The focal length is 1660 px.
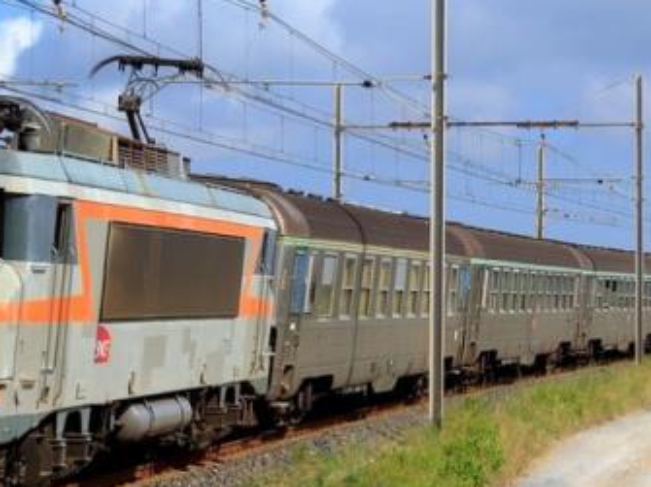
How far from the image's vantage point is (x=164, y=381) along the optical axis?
1880cm

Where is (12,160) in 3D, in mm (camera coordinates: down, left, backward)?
(-753, 2819, -14925)

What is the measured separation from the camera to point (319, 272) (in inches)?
994

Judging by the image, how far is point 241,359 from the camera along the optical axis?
71.4 ft

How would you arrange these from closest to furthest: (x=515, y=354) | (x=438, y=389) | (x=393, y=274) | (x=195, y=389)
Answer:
(x=195, y=389) < (x=438, y=389) < (x=393, y=274) < (x=515, y=354)

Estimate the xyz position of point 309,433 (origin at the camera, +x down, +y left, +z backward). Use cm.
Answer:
(295, 24, -2566)

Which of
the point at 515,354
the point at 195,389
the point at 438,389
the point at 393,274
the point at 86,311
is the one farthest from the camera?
the point at 515,354

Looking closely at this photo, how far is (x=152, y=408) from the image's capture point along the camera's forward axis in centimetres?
1865

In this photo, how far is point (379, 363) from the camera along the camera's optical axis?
29335mm

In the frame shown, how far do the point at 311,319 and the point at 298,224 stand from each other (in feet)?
5.33

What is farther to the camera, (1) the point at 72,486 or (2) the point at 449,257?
(2) the point at 449,257

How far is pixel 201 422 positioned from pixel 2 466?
5803 millimetres

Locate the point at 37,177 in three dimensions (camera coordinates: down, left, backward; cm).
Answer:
(-60, 262, -1507)

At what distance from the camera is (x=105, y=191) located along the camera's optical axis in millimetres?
16450

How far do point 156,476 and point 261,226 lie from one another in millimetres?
4053

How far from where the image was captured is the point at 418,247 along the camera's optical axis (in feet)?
103

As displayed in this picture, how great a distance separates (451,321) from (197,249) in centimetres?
1488

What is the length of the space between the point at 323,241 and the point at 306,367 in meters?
1.96

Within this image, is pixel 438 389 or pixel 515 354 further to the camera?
pixel 515 354

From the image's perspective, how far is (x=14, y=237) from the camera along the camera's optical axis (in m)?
14.8

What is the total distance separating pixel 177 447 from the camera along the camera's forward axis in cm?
2111

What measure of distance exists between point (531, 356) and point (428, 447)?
20568 millimetres

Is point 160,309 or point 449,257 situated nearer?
point 160,309
